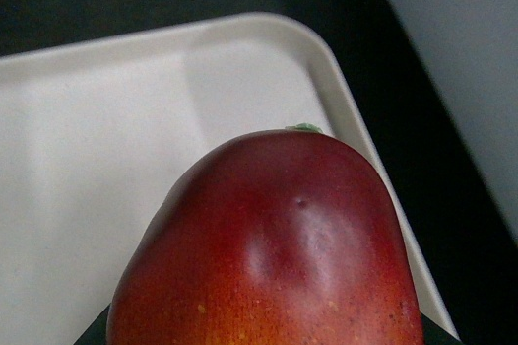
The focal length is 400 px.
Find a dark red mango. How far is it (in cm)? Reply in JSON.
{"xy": [267, 299], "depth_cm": 6.4}
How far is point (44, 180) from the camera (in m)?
0.167
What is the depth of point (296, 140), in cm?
8.1
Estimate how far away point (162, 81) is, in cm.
18.4
